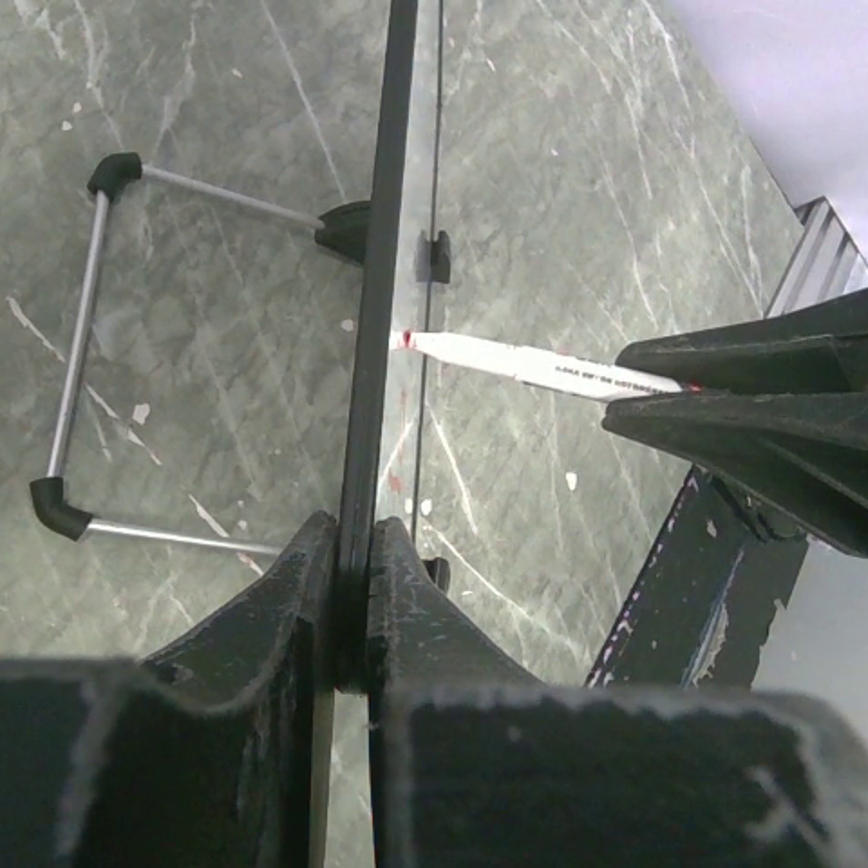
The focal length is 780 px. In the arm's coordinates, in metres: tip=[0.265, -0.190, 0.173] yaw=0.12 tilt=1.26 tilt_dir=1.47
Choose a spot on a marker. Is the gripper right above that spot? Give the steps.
Marker: pixel (543, 369)
Going straight down, the gripper lands at: (109, 600)
Offset right in the image ≈ 0.059 m
Offset up in the image ≈ 0.050 m
Image right, in the arm's axes = (cos(yaw), sin(yaw)) = (cos(0.12), sin(0.12)) = (0.993, 0.120)
Image up, in the arm's axes = (-sin(yaw), cos(yaw)) = (-0.120, 0.993)
Move = offset right · image right + offset up · image up = 0.059 · (0.993, 0.120) + 0.050 · (-0.120, 0.993) = (0.053, 0.057) m
New position = tip + move = (0.265, -0.190) + (0.053, 0.057) = (0.318, -0.133) m
Length of the move = √(0.053² + 0.057²) = 0.078 m
Lined up (within 0.02 m)? 0.078 ≥ 0.02, so no
